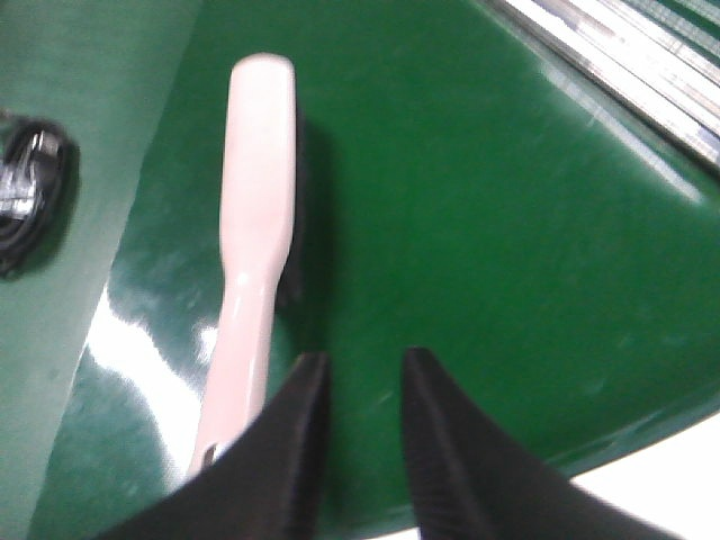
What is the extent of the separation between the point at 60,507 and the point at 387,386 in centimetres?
17.0

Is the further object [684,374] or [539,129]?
[539,129]

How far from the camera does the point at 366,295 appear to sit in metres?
0.321

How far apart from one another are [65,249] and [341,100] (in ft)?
0.663

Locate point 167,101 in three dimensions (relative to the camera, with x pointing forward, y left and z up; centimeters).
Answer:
(39.1, 13.6, 10.5)

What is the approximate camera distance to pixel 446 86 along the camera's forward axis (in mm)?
395

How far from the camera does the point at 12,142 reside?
343 mm

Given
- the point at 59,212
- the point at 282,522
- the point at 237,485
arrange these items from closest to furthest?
1. the point at 237,485
2. the point at 282,522
3. the point at 59,212

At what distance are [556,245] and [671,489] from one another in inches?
5.47

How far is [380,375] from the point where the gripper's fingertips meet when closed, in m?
0.183

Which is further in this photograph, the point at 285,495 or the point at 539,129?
the point at 539,129

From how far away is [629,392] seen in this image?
29.5 centimetres

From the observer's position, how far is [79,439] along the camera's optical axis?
0.286 metres

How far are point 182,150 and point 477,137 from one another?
19.7 cm

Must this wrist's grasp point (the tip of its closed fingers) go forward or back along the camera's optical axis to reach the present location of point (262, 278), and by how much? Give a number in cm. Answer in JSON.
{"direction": "forward", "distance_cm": 13.8}

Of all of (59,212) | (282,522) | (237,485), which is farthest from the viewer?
(59,212)

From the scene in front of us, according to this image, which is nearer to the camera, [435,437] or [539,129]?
[435,437]

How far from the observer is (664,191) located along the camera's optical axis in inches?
13.75

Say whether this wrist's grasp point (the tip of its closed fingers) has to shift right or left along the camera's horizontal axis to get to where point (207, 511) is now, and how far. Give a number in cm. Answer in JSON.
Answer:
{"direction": "left", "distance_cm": 1.8}

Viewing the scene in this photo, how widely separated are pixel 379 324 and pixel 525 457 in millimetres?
238

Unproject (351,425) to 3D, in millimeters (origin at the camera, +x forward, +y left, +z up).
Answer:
(287, 5, -90)

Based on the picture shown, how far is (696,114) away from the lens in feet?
1.243

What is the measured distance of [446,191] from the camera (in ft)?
1.159

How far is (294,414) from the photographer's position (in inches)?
4.17

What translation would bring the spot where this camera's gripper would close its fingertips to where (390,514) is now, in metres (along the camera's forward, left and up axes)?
(0.145, -0.014, -0.095)

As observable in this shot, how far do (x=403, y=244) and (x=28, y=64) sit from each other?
0.309m

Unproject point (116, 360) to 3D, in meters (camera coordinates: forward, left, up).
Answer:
(0.305, 0.134, -0.060)
